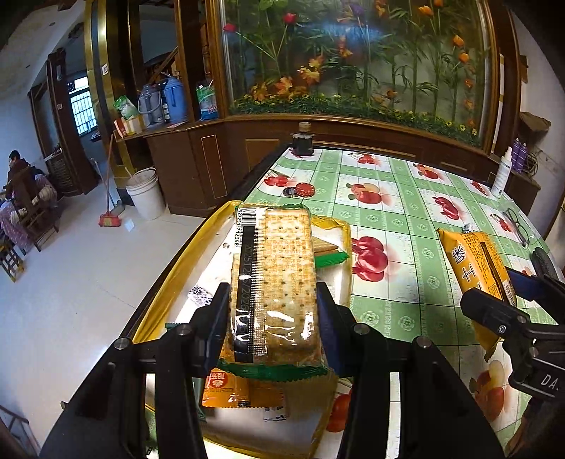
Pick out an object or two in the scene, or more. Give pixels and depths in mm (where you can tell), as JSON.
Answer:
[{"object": "clear-wrapped cracker pack", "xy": [279, 279]}, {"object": "yellow-rimmed tray", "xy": [182, 268], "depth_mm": 241}]

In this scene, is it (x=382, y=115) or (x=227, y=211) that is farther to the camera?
(x=382, y=115)

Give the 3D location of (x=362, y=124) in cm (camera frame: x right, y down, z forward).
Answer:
(50.9, -60.3, 104.1)

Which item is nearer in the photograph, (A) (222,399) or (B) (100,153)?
(A) (222,399)

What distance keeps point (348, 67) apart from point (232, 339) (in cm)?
136.0

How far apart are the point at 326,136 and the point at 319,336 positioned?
127.0cm

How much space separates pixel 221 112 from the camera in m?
1.24

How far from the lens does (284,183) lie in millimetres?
466

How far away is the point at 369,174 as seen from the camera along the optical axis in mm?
484

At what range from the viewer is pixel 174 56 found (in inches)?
46.85

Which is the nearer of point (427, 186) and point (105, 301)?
point (427, 186)

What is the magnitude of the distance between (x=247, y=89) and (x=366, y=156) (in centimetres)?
102.1

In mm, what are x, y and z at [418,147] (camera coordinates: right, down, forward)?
(877, -503, 1009)

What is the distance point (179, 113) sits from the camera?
4.192 feet

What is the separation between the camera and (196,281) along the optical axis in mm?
265

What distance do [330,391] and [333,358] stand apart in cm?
11.3

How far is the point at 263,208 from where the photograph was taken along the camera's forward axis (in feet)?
0.45

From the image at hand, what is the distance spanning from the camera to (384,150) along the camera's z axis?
1105 millimetres
